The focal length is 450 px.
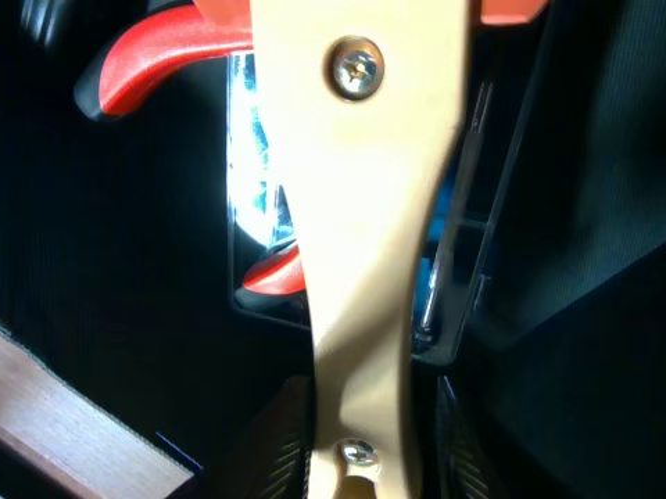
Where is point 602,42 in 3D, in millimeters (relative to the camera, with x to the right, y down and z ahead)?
(69, -53, 108)

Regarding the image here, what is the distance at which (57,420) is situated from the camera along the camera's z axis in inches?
10.88

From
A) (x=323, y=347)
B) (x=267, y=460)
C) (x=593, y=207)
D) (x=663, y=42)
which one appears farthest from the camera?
(x=593, y=207)

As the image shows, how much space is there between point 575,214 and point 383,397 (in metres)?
0.09

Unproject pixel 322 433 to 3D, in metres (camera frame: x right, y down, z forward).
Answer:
(-0.002, 0.037, 0.090)

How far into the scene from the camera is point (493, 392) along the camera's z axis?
5.70 inches

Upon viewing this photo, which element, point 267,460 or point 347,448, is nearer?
point 267,460

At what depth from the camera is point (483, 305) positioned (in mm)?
153

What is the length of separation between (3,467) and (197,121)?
0.30 metres

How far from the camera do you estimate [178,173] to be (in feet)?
0.49

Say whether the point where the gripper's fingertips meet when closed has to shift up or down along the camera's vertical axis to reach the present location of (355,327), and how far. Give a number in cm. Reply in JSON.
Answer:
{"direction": "up", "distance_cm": 2.0}

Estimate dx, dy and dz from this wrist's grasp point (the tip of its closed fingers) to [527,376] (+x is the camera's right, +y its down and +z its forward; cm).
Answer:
(5.3, 0.5, 4.1)

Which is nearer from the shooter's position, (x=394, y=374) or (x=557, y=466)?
(x=394, y=374)

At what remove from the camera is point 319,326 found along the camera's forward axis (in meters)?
0.08

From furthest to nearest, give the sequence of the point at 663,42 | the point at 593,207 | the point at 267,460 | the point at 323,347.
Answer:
1. the point at 593,207
2. the point at 663,42
3. the point at 323,347
4. the point at 267,460

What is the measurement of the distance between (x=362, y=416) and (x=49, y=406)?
0.843ft

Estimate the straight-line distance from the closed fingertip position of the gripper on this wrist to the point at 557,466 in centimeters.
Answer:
5.0

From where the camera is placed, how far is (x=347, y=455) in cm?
9.1

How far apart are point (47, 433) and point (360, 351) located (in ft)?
0.93

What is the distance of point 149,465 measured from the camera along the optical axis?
0.27 meters

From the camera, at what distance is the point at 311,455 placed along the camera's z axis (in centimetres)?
9.4

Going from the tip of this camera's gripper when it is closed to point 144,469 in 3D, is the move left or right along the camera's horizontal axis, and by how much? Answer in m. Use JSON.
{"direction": "left", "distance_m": 0.118}

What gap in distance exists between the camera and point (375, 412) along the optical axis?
86 millimetres

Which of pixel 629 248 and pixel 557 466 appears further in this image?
pixel 629 248

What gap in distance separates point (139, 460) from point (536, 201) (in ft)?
0.86

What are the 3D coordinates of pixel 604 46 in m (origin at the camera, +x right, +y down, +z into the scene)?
(0.069, -0.052, 0.108)

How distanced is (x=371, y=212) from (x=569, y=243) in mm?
91
